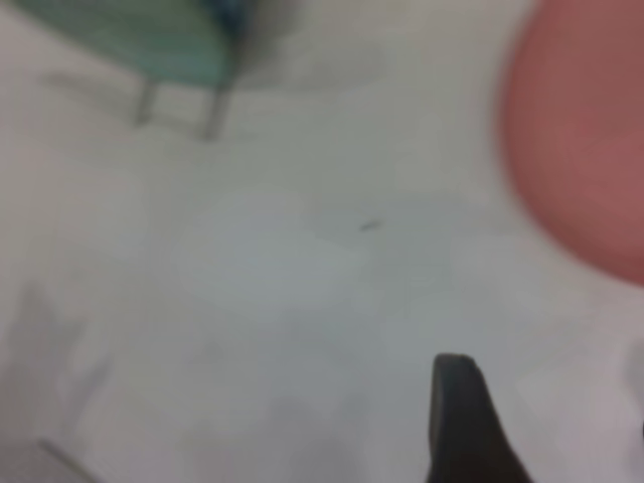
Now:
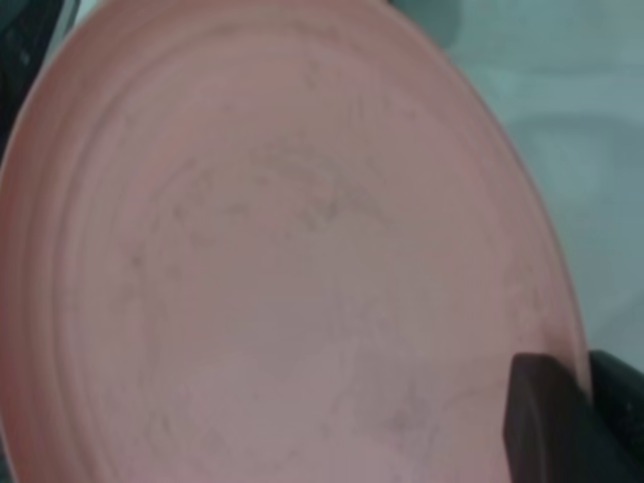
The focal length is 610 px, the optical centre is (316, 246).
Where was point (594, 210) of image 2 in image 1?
[381, 162]
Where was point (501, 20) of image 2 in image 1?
[296, 64]
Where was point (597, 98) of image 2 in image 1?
[366, 97]
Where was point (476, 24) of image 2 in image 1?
[280, 70]
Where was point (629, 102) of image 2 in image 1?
[384, 94]
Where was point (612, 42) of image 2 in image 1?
[366, 63]
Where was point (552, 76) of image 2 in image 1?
[337, 91]
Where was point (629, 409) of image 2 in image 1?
on the gripper
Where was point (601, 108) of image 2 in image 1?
[369, 102]
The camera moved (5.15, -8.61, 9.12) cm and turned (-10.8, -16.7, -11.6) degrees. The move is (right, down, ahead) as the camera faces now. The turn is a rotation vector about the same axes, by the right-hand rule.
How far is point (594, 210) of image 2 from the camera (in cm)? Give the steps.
Same point in image 1: (381, 162)
Lens distortion: small
Corrected for the turn = (381, 162) rotated by (10.8, 16.7, 11.6) degrees = (610, 64)
Disparity in y = 64 − 210 = -146 px
Pixels from centre = 64 − 246 = -182 px
Depth = (focal length × move down − pixels from centre × move ahead) / disparity = (610 × (-8.61) − (-182) × 9.12) / (-146) = (-5252.1 − (-1659.84)) / (-146) = -3592.26 / (-146) = 24.6 cm
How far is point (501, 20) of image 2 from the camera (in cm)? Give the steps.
Same point in image 1: (296, 64)
Lens distortion: small
Corrected for the turn = (296, 64) rotated by (10.8, 16.7, 11.6) degrees = (538, -63)
Disparity in y = -63 − 20 = -83 px
Pixels from centre = -63 − 246 = -309 px
Depth = (focal length × move down − pixels from centre × move ahead) / disparity = (610 × (-8.61) − (-309) × 9.12) / (-83) = (-5252.1 − (-2818.08)) / (-83) = -2434.02 / (-83) = 29.3 cm
